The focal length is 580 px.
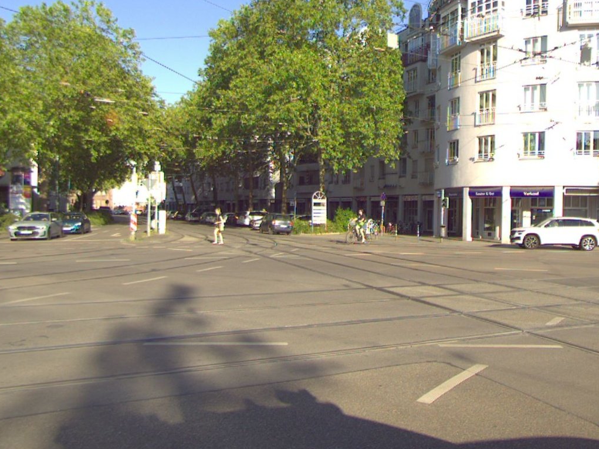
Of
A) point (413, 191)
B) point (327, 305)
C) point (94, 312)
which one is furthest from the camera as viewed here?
point (413, 191)

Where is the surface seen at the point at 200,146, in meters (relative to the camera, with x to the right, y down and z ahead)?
(-9.51, -7.27, 56.53)

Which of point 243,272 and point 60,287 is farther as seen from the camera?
point 243,272

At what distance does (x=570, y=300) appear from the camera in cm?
946

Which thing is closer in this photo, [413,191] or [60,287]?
[60,287]

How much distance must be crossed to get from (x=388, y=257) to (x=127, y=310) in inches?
411

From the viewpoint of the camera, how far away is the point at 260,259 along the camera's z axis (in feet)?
52.4

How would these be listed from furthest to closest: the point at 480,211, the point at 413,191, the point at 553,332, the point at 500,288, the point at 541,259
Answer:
the point at 413,191
the point at 480,211
the point at 541,259
the point at 500,288
the point at 553,332

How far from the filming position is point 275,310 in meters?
8.43

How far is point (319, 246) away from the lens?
70.7 ft

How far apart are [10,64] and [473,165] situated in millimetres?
27260

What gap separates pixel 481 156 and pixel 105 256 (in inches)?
1044

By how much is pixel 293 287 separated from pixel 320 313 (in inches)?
108

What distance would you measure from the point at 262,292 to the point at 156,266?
14.9 feet

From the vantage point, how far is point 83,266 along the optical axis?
13.8 meters

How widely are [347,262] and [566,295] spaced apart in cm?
649

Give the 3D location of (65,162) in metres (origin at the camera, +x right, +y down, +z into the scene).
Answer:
(-27.88, -7.14, 70.41)

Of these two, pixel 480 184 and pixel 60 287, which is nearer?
pixel 60 287

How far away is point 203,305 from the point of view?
8.87m

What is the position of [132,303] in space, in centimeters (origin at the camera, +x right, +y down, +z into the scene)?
(-252, 116, 892)

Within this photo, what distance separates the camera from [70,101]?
47.4 metres

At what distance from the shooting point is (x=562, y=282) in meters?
12.0

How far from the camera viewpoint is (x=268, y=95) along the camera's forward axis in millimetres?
40663
